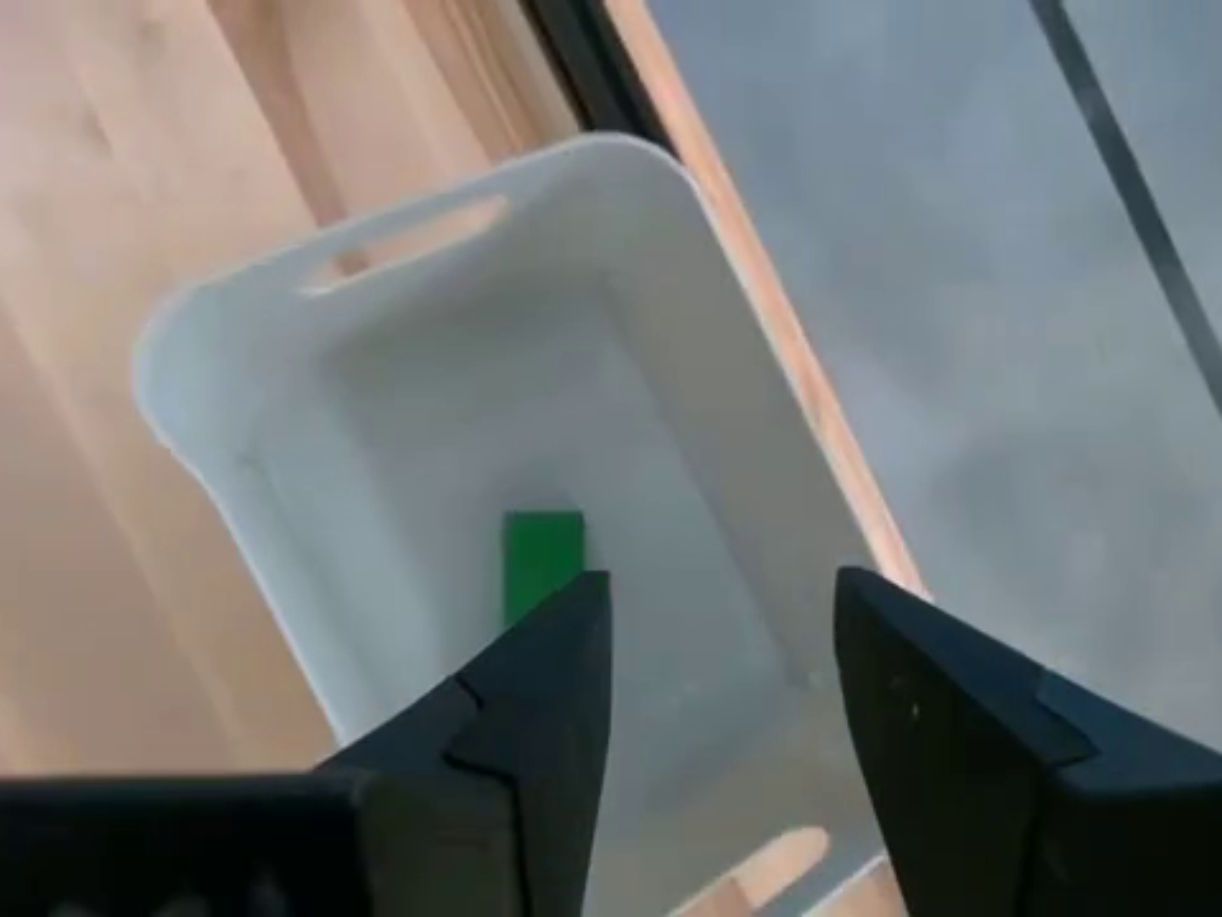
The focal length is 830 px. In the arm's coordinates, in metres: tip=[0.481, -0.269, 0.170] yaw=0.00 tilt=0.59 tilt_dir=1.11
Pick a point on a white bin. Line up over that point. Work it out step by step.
White bin: at (665, 233)
Going straight down, the gripper lands at: (540, 598)
Gap right in the image ~ 0.022 m
Gap up in the image ~ 0.099 m
Image right, in the arm's axes = (cos(yaw), sin(yaw)) = (cos(0.00), sin(0.00)) = (1.000, 0.000)
Image up, in the arm's axes = (-sin(yaw), cos(yaw)) = (0.000, 1.000)
Move = gap right * image right + gap up * image up = 0.022 * (1.000, 0.000) + 0.099 * (0.000, 1.000) = (0.022, 0.099) m
New position = tip + move = (0.481, -0.269) + (0.022, 0.099) = (0.503, -0.170) m
Distance to move = sqrt(0.022**2 + 0.099**2) = 0.101 m
Lined up already (within 0.02 m)? 0.101 >= 0.02, so no
